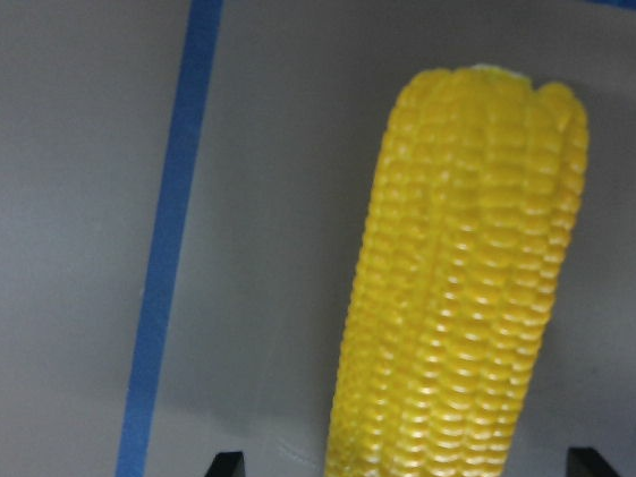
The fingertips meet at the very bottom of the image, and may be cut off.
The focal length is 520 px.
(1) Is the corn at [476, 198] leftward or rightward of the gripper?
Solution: Right.
